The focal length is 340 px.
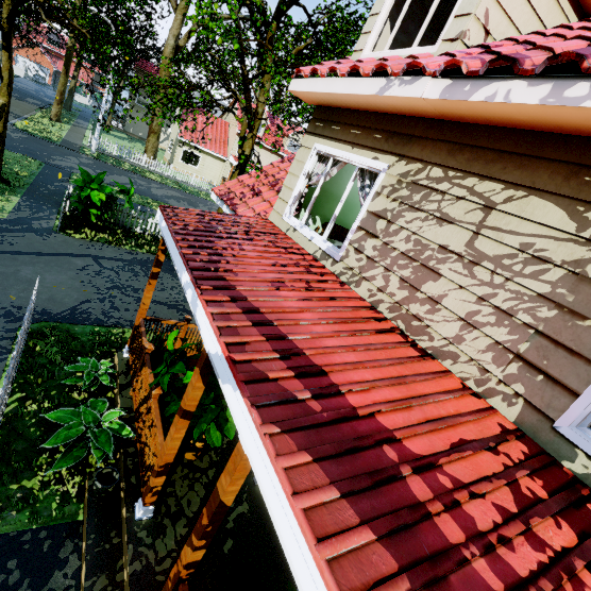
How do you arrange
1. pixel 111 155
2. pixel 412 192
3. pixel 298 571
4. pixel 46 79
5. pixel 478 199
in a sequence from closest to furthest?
pixel 298 571 < pixel 478 199 < pixel 412 192 < pixel 111 155 < pixel 46 79

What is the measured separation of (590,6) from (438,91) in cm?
291

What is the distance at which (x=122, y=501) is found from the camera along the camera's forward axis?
4371 millimetres

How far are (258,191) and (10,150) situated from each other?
54.3ft

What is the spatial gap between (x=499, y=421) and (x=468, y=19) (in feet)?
13.9

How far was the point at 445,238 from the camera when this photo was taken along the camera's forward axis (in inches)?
142

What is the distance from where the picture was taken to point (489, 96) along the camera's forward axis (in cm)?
300

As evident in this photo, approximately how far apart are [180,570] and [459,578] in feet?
8.35

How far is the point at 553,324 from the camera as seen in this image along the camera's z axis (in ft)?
8.91

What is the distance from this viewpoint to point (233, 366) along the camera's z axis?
8.21 feet

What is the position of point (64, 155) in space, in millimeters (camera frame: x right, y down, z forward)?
(-14901, -8973, 21516)

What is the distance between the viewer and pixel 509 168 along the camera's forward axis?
3.23 meters

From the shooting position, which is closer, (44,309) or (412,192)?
(412,192)

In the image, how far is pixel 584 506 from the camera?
2.19 m

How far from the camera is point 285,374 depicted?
8.42 feet

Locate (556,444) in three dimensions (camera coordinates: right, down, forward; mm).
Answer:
(1906, 1097, 2545)

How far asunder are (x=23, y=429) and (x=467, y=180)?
6822 millimetres

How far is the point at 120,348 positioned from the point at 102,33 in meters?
8.81

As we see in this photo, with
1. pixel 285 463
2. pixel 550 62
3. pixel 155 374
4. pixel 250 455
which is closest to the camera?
pixel 285 463

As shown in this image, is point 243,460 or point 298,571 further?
point 243,460

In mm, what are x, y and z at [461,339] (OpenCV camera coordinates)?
(1557, 418, 3252)

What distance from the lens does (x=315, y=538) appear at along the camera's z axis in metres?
1.56

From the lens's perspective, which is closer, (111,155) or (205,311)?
(205,311)
